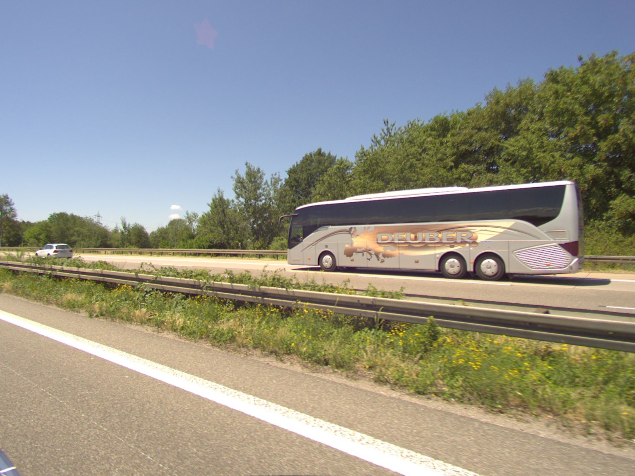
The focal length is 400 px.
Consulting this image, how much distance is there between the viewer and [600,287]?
13.3 m

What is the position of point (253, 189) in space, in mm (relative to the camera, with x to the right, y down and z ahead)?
(-6595, -4841, 40205)

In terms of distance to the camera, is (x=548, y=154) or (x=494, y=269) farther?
(x=548, y=154)

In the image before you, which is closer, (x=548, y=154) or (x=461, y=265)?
(x=461, y=265)

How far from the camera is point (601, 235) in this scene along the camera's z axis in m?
13.4

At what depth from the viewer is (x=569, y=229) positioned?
45.6 feet

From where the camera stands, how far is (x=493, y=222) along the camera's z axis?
1522 centimetres

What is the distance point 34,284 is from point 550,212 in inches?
689

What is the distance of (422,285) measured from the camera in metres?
13.9

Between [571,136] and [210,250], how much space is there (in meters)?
32.5

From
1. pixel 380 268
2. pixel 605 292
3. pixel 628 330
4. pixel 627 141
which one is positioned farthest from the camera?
pixel 627 141

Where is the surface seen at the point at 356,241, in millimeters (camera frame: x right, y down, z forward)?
(1820, 158, 18677)

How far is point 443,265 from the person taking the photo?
16353 mm

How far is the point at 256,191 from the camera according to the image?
1605 inches

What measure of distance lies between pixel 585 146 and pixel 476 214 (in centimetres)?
1762

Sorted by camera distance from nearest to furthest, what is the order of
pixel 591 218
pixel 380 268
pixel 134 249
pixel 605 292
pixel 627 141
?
pixel 605 292 < pixel 591 218 < pixel 380 268 < pixel 627 141 < pixel 134 249

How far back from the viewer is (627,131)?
89.4ft

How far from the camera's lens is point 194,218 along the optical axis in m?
52.8

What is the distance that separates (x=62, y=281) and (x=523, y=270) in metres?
15.1

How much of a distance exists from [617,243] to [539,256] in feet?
7.05

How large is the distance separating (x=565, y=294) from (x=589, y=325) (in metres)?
8.76

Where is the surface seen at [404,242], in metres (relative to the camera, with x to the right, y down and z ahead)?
(3.71, 0.19, 17.29)

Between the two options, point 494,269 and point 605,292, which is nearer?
point 605,292
